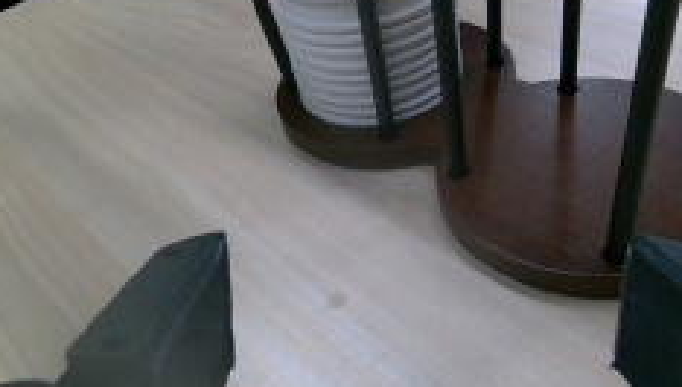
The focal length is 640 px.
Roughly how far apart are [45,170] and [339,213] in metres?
0.155

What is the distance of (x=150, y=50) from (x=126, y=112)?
6.5 centimetres

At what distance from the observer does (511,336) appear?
0.606 ft

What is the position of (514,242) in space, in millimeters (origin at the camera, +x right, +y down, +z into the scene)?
(55, 16, 199)

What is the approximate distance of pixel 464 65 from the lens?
0.282m

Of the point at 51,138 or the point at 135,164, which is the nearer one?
the point at 135,164

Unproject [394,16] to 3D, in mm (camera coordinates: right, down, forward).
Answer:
(19, -63, 228)

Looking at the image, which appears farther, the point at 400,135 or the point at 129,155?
the point at 129,155

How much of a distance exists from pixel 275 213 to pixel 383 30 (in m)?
0.080

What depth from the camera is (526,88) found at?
0.848 feet

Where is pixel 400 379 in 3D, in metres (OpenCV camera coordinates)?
(0.018, 0.054, 0.181)

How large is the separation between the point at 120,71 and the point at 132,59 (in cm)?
1.3

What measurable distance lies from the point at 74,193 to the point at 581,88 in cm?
22.1

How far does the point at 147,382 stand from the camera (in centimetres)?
6.5

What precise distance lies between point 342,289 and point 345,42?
0.295ft

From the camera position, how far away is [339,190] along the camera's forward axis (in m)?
0.251

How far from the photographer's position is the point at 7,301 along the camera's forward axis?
24.2cm

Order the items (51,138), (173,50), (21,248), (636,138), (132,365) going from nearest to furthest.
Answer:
(132,365), (636,138), (21,248), (51,138), (173,50)

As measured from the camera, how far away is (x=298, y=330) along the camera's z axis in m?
0.202

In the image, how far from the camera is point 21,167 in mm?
313

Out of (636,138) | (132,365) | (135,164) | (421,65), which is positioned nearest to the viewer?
(132,365)

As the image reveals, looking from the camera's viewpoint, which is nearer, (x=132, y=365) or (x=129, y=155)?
(x=132, y=365)

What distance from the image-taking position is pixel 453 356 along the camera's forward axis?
7.21 inches
